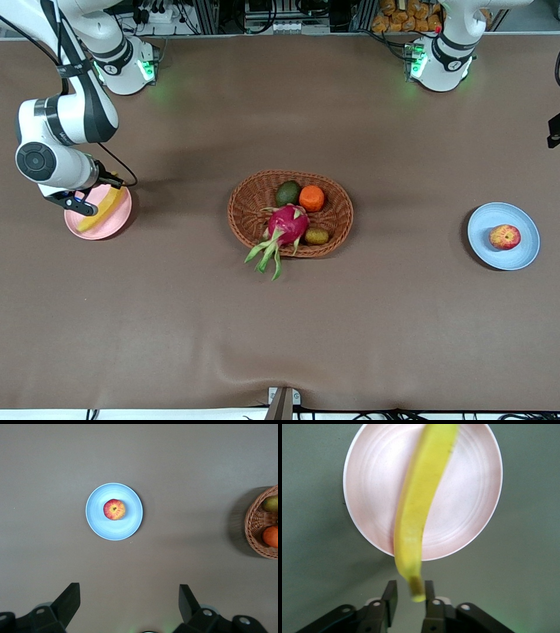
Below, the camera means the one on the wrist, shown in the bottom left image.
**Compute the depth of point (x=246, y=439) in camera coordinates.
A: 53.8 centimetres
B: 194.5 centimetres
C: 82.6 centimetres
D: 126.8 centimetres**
A

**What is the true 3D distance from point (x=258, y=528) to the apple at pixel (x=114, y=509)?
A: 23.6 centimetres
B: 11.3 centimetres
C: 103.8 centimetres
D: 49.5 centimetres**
D

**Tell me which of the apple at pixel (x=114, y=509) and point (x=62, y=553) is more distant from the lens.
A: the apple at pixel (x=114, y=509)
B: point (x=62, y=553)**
B

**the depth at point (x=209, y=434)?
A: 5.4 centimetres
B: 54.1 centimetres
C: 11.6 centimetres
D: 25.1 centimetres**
B

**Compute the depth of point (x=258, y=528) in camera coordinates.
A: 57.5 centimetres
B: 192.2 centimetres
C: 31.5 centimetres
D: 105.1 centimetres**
A

